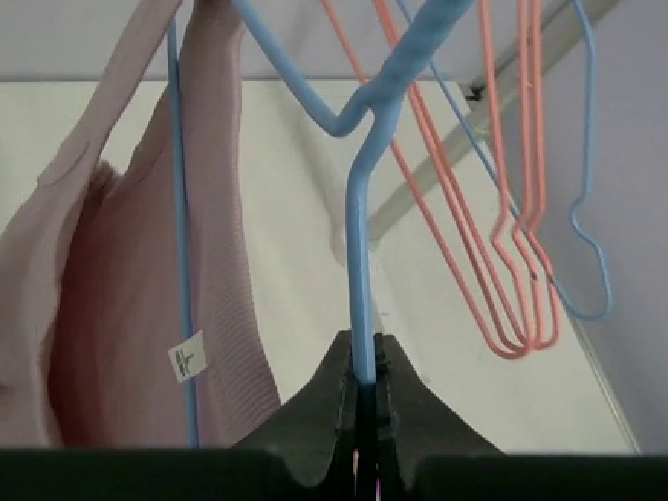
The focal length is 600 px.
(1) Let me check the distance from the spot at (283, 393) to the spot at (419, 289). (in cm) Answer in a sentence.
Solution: The vector from the spot at (283, 393) to the spot at (419, 289) has a length of 22.1 centimetres.
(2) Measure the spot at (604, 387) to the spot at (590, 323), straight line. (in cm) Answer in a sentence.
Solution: In the real scene, the spot at (604, 387) and the spot at (590, 323) are separated by 10.7 centimetres, point to point.
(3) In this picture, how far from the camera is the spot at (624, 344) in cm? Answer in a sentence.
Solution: The z-distance from the camera to the spot at (624, 344) is 82.6 centimetres.
